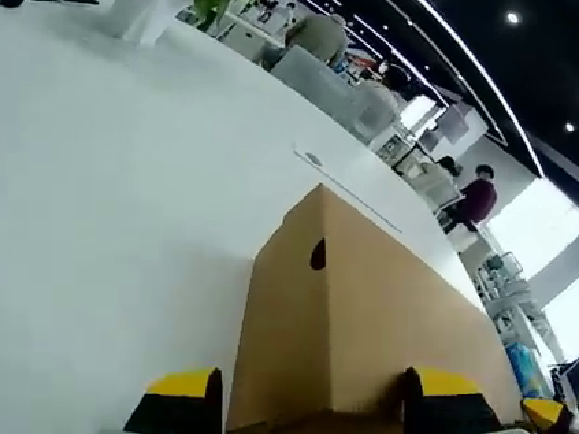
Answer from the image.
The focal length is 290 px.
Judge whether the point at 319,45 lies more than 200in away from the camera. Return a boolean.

False

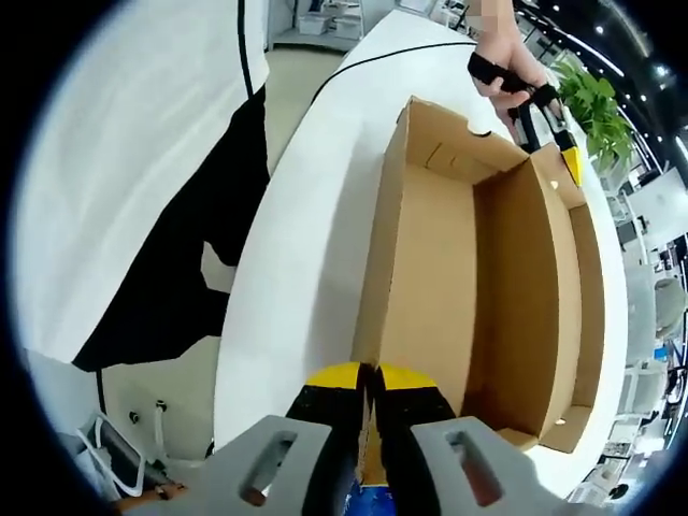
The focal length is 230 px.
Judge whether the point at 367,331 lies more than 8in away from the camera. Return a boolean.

False

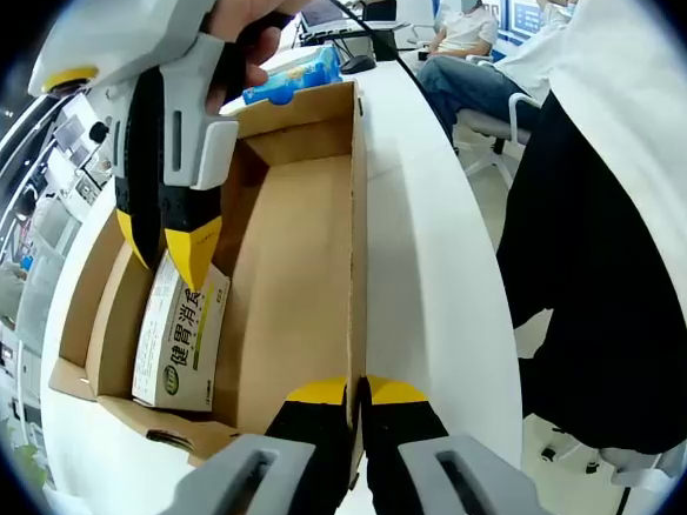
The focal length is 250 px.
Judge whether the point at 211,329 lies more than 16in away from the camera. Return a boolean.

False

